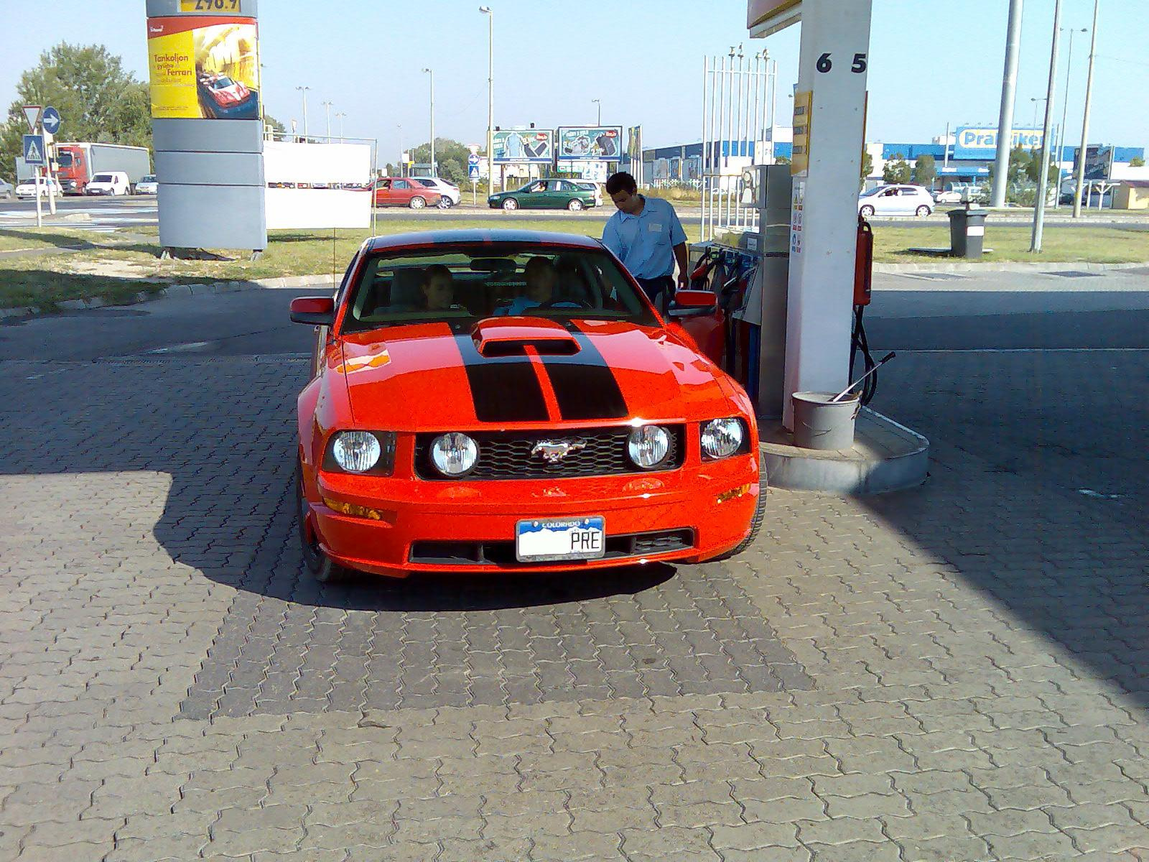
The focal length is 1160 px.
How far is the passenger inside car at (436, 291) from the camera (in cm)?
615.2
